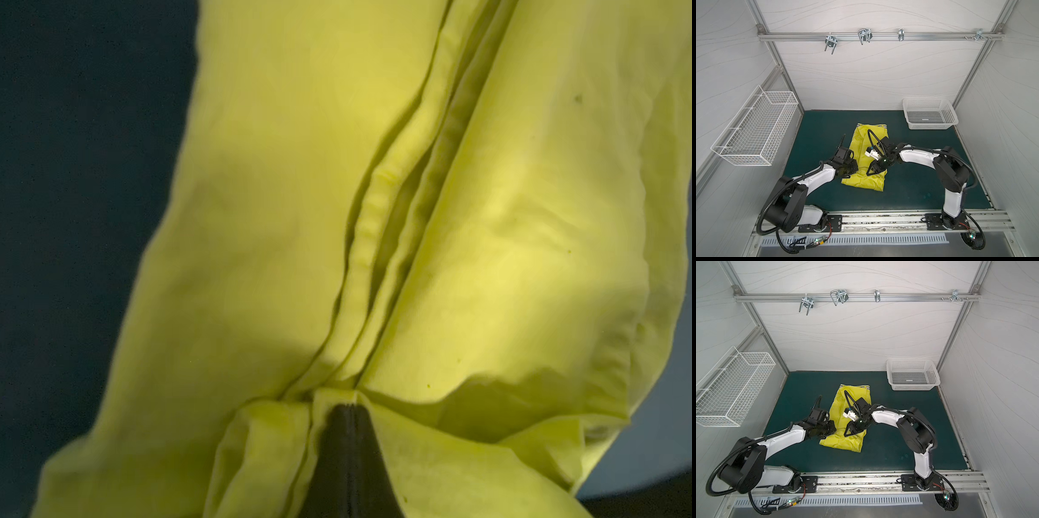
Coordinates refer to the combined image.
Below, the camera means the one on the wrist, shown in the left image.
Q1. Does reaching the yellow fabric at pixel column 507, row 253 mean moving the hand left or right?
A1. right

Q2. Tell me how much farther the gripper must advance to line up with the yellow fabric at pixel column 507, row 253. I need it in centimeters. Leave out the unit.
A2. 3.3

